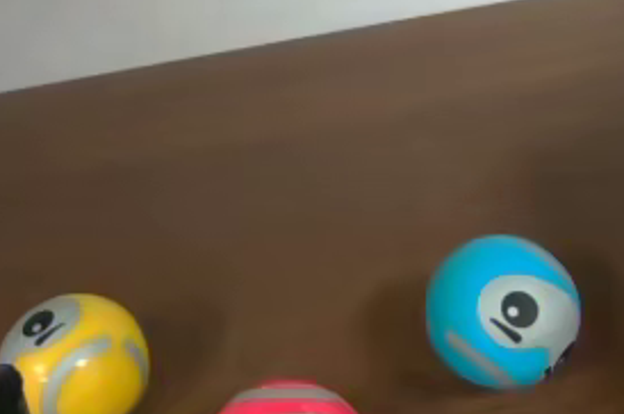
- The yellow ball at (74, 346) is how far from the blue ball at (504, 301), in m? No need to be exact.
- I'd say 0.16 m.
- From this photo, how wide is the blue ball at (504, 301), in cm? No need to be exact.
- That'd be about 5 cm.
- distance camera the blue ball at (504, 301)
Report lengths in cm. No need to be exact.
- 26 cm.
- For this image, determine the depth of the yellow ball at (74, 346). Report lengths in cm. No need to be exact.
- It's roughly 28 cm from the lens.
